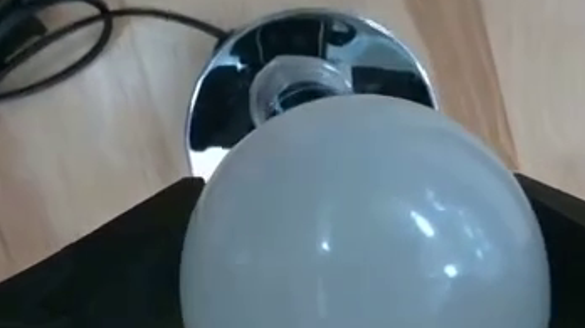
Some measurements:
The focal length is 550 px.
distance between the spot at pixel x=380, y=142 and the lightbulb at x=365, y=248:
0.015 metres
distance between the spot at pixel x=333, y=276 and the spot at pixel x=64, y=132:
0.181 metres
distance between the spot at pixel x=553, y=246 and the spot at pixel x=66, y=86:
0.193 metres
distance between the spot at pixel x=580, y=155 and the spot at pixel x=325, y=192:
0.194 metres
